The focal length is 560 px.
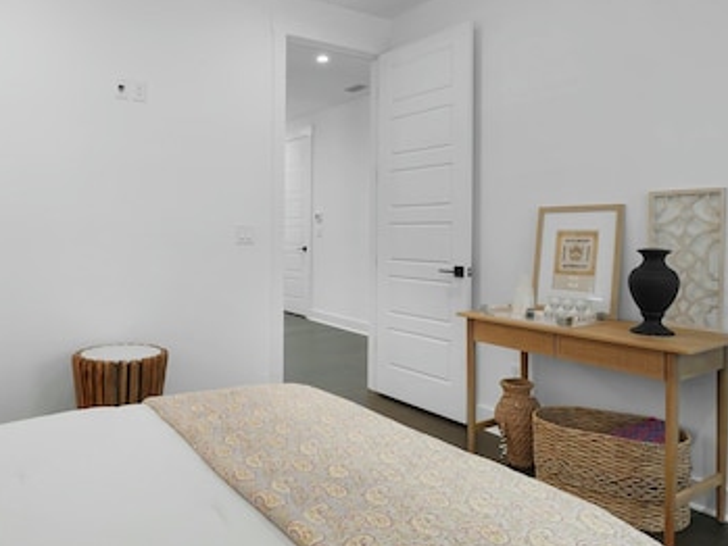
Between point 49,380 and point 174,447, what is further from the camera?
point 49,380

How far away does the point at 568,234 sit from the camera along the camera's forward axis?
10.1ft

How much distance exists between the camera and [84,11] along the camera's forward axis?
110 inches

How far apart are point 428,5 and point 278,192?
1.63 metres

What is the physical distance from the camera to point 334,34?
373 centimetres

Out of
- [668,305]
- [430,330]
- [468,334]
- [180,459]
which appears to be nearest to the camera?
[180,459]

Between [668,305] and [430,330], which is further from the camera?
[430,330]

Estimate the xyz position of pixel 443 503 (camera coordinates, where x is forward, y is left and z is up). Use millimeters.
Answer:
(1176, -147, -450)

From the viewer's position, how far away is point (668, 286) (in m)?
2.45

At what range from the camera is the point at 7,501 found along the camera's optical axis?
1117 millimetres

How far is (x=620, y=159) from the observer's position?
2.89m

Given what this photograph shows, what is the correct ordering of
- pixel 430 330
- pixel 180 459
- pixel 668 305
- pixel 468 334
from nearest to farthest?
pixel 180 459, pixel 668 305, pixel 468 334, pixel 430 330

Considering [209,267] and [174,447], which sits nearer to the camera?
[174,447]

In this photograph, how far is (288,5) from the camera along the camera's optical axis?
3510mm

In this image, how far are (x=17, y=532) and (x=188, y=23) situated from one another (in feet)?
9.61

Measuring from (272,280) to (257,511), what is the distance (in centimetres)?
246

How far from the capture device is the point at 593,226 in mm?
2980

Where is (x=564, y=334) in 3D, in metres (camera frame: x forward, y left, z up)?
(2.62, -0.85, -0.26)

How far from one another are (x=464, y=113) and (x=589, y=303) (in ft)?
4.30

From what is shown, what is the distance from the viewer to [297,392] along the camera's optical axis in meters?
1.93

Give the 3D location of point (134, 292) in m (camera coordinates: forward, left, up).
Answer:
(3.05, 1.31, -0.11)

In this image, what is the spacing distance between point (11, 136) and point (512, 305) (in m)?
2.78

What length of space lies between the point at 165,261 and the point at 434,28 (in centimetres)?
232
